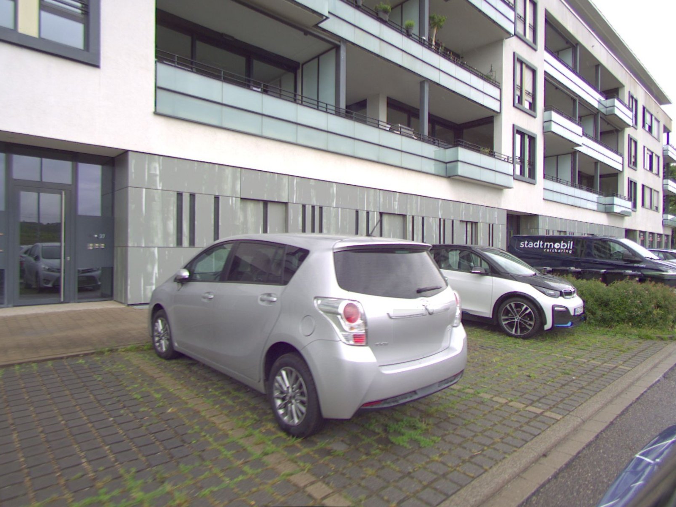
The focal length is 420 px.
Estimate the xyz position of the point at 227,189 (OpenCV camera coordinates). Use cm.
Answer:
(-279, -155, 1038)

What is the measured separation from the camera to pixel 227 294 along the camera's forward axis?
4.13m

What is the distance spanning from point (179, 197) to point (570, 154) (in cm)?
2784

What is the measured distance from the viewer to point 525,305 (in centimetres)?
753

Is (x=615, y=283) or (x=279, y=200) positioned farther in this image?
(x=279, y=200)

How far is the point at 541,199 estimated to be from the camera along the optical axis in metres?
23.9

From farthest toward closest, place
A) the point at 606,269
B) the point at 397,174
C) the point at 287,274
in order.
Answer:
the point at 397,174 → the point at 606,269 → the point at 287,274

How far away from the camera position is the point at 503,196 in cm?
2065

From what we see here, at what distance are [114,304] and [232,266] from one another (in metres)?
6.24

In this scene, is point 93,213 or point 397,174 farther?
point 397,174

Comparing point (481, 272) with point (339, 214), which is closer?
point (481, 272)

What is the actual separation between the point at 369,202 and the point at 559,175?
2099cm

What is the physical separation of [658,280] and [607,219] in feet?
87.3

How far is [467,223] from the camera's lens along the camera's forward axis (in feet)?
61.4

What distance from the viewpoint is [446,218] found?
680 inches

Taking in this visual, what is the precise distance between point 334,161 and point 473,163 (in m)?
7.59

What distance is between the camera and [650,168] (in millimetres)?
41430

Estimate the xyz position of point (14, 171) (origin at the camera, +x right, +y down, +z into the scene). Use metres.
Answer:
(-6.62, -1.62, 8.15)

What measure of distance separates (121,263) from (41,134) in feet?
9.64

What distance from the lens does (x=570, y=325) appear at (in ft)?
23.9

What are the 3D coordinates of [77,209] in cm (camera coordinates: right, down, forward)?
(-578, -94, 896)

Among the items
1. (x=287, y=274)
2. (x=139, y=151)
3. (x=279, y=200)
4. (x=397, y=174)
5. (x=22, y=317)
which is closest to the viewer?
(x=287, y=274)

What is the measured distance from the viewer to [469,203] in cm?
1859
